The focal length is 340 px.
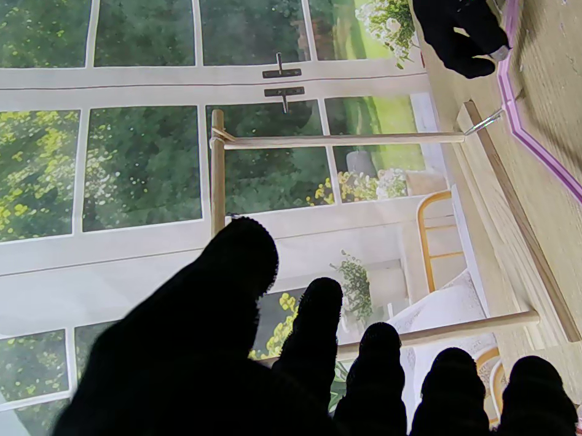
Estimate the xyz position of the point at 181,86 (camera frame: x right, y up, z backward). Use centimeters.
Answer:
(-19.8, 24.4, -65.5)

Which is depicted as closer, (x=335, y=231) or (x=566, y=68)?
(x=566, y=68)

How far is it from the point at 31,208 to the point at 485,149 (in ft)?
2.196

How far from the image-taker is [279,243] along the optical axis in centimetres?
59.6

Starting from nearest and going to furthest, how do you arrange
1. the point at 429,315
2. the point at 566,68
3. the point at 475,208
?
the point at 566,68
the point at 475,208
the point at 429,315

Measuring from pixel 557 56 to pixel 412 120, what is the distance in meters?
0.405

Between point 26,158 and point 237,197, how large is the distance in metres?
0.337

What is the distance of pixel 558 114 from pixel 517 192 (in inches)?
3.55

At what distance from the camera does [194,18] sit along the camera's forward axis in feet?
2.268

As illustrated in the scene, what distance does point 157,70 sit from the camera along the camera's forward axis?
66.1 cm

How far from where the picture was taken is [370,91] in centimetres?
66.6

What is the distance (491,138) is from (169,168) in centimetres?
50.6

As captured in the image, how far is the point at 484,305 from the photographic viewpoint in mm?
400

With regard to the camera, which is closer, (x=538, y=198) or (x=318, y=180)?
(x=538, y=198)

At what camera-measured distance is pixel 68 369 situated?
53.4cm

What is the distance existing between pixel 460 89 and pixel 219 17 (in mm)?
512

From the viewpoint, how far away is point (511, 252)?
33.9 cm

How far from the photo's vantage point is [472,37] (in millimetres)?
291

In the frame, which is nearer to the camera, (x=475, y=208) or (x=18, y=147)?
(x=475, y=208)

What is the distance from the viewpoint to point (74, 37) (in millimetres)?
670

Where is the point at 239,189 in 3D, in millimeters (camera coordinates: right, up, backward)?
(-88, 51, -619)

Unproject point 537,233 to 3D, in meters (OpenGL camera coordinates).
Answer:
(0.244, -0.015, -0.301)

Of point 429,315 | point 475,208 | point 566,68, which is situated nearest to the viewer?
point 566,68
